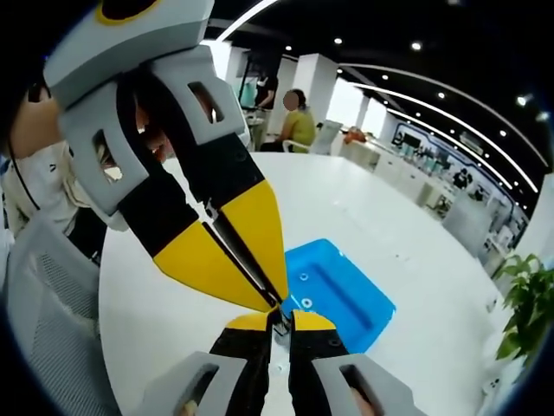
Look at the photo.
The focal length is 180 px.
Q1. Give me the range from the camera to the container @ (350, 304). In centimeters, please. Roughly is fine.
A1. 25 cm

Q2. Give me the range from the camera to the spot at (138, 281). In centimeters, please. Roughly is fine.
A2. 20 cm

Q3. Give me the range from the camera to the spot at (296, 205). In centimeters, please. Roughly is fine.
A3. 46 cm

Q4. Give me the range from the camera to the spot at (350, 88). In centimeters, please. Roughly is fine.
A4. 370 cm

Q5. Give me the range from the camera to the spot at (280, 230). In centimeters, please. Roughly is fine.
A5. 7 cm

